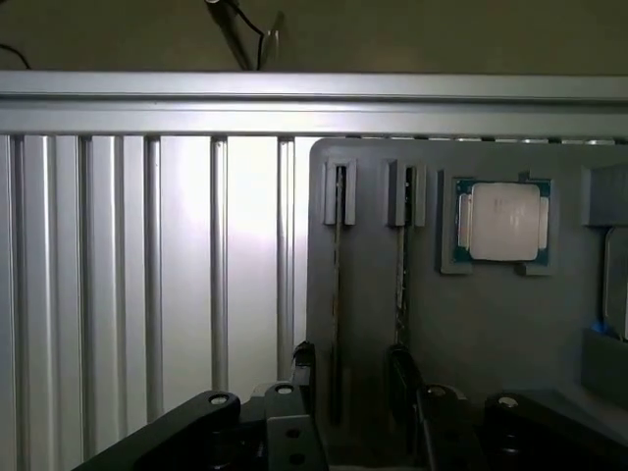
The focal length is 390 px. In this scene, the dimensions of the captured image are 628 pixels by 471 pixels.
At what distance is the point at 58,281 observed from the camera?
0.742 feet

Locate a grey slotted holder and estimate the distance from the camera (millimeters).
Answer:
(471, 335), 220 millimeters

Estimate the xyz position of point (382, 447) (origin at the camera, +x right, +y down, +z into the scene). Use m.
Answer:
(0.039, 0.119, 0.219)

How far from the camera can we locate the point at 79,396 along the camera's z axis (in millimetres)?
227

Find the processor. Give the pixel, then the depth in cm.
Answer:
(500, 221), 20.5 cm

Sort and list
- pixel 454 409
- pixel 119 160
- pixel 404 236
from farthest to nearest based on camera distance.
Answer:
1. pixel 119 160
2. pixel 404 236
3. pixel 454 409

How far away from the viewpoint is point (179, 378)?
229 mm

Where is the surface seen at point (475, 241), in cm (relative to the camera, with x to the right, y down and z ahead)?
(8.6, 0.1, 20.5)

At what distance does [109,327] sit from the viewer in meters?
0.23

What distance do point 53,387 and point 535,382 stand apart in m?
0.28

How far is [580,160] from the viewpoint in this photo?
0.22 metres

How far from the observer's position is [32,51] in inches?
39.44

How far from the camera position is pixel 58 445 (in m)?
0.23

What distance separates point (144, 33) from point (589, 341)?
1.16m

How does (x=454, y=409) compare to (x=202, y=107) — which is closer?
(x=454, y=409)

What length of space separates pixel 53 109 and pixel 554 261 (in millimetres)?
298

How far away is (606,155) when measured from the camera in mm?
219

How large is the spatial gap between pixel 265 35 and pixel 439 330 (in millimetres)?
1004

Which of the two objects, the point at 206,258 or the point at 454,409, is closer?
the point at 454,409

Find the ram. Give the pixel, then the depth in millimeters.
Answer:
(336,285), 210 millimeters
